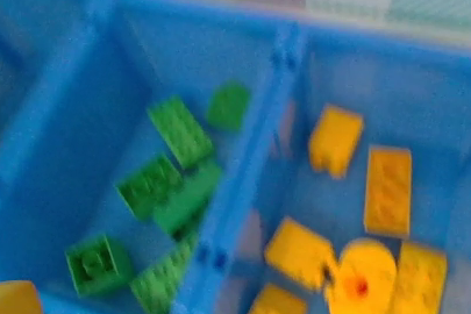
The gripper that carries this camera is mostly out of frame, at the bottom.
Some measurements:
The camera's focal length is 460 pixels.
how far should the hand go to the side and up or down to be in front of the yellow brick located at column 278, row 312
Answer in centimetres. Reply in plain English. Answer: Jog 1.2 cm right and 17.9 cm down.
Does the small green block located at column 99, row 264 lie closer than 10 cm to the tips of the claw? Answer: no
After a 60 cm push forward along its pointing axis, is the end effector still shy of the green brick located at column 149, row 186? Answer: no
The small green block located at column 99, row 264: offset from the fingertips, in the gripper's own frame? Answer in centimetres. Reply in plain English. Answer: The gripper should go 11.8 cm left, 15.9 cm down and 18.6 cm forward.
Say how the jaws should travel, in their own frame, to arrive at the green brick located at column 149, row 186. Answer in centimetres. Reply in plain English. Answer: Using the gripper's own axes, the move from the fingertips to the green brick located at column 149, row 186 is 9.2 cm left, 13.2 cm down and 24.7 cm forward.
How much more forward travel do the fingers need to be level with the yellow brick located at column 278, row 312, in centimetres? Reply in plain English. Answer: About 16.2 cm along the axis.
